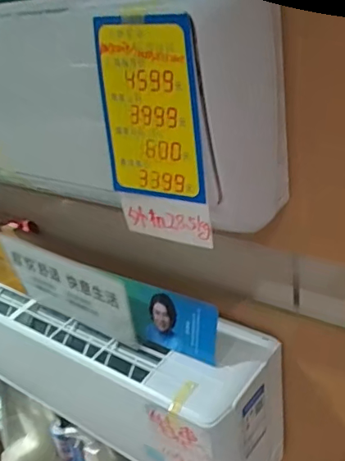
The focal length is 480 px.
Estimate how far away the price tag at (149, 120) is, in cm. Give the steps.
Endpoints: (144, 15), (162, 197)
True size ≈ 18.2 cm
Size in the image = sqrt((162 - 144)^2 + (197 - 15)^2) = 183 px
Distance from the camera = focal length * true size / size in the image = 480 * 18.2 / 183 = 47.7 cm
